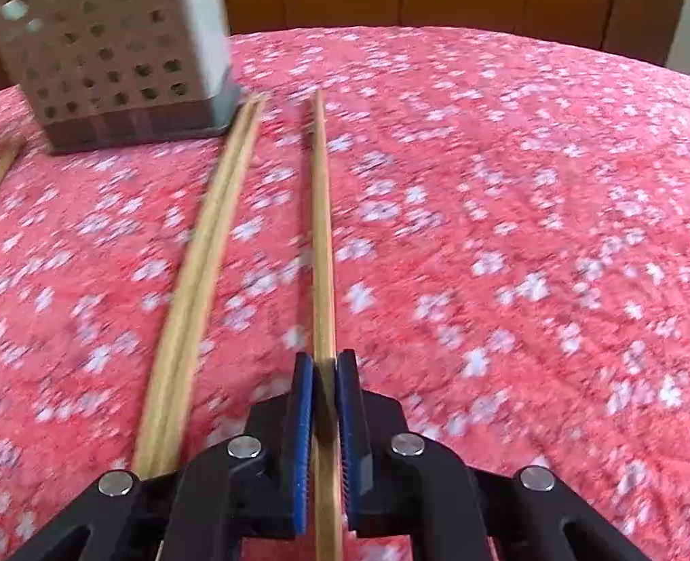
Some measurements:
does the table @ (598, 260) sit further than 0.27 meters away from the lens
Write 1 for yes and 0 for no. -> 0
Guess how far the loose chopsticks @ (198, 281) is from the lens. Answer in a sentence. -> It's 0.145 meters away.
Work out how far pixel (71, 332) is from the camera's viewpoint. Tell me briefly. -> Roughly 0.132 meters from the viewpoint.
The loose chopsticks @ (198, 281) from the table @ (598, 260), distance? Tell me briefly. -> About 0.157 meters.
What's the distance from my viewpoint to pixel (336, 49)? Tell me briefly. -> About 0.262 meters.
